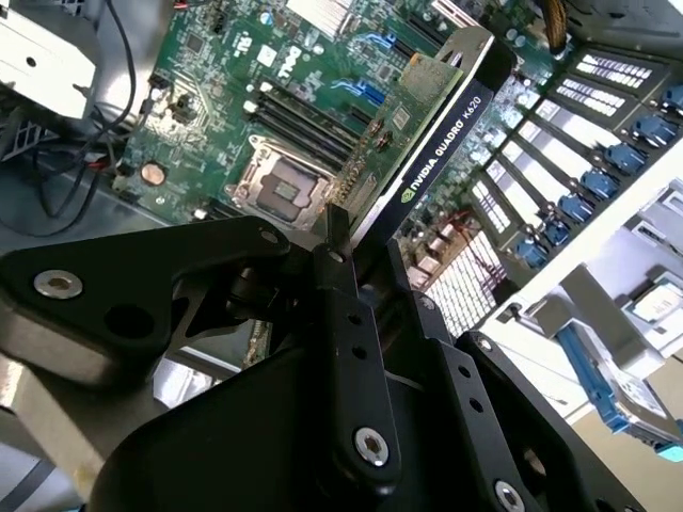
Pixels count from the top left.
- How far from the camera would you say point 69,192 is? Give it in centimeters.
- Around 36.7 cm.
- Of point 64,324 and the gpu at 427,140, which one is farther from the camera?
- That would be the gpu at 427,140.
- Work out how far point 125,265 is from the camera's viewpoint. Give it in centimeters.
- 7.6 cm from the camera.
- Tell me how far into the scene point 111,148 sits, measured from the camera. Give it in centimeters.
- About 35.4 cm.
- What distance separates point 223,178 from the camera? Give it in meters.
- 0.393 m or so.
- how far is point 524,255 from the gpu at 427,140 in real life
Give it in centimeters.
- My estimate is 20.5 cm.
